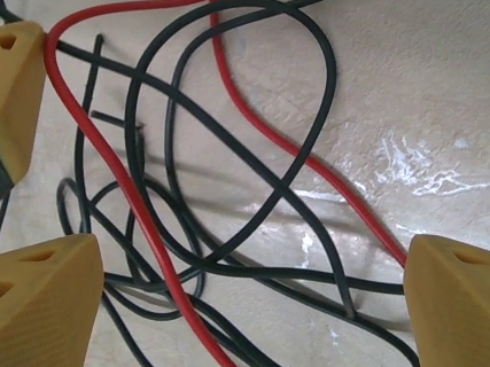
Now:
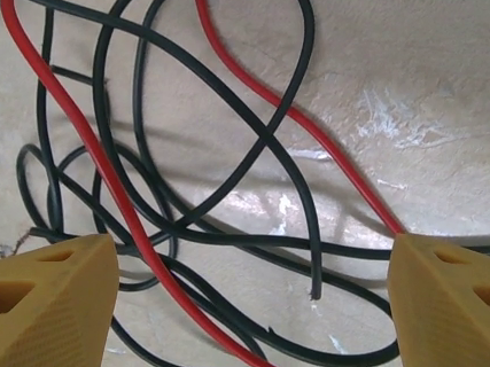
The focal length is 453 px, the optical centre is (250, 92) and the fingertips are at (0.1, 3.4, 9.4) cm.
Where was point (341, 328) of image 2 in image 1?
[361, 366]
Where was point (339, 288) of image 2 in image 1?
[359, 328]
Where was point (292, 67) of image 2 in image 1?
[313, 114]
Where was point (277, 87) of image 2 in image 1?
[297, 136]
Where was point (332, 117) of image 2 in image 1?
[352, 163]
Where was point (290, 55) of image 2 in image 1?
[312, 103]
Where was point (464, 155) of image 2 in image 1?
[480, 205]
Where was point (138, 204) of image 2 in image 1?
[169, 243]
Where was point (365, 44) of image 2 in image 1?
[383, 95]
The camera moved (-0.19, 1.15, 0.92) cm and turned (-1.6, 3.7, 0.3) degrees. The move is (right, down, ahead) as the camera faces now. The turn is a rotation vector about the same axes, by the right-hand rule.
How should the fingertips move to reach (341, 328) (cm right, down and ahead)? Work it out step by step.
Same point in image 1: (361, 366)
Lens distortion: small, but the shift is too small to rely on once the turn is undone
Depth ≈ 15.6 cm
Right of the camera = (x − centre x) × depth / focal length = (341 − 250) × 15.6 / 453 = 3.1 cm
Down from the camera = (y − centre y) × depth / focal length = (328 − 92) × 15.6 / 453 = 8.1 cm
Offset = (right, down, depth) − fingertips = (3.1, 8.1, 15.6) − (0.1, 3.4, 9.4) = (3.0, 4.7, 6.2) cm
Between the fingers? no
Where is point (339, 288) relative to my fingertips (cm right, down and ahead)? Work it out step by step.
Same point in image 1: (359, 328)
Lens distortion: small
With the camera's turn undone = (359, 328) rotated by (1.6, -3.7, -0.3) degrees = (328, 309)
Shift in y = 309 − 288 = 21 px
Pixels from centre = 309 − 92 = 217 px
Depth = (focal length × move down − pixels from centre × move ahead) / shift = (453 × 1.15 − 217 × 0.92) / 21 = (520.95 − 199.64) / 21 = 321.31 / 21 = 15.3 cm
Right of the camera = (x − centre x) × depth / focal length = (339 − 250) × 15.3 / 453 = 3.0 cm
Down from the camera = (y − centre y) × depth / focal length = (288 − 92) × 15.3 / 453 = 6.6 cm
Offset = (right, down, depth) − fingertips = (3.0, 6.6, 15.3) − (0.1, 3.4, 9.4) = (2.9, 3.2, 5.9) cm
Between the fingers? no
